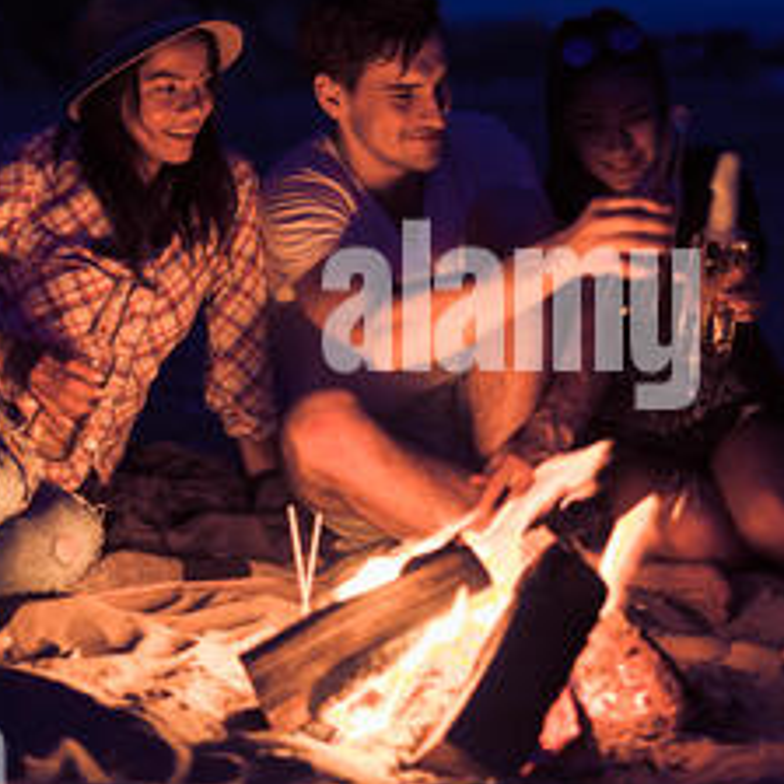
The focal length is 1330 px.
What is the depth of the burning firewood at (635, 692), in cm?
304.1
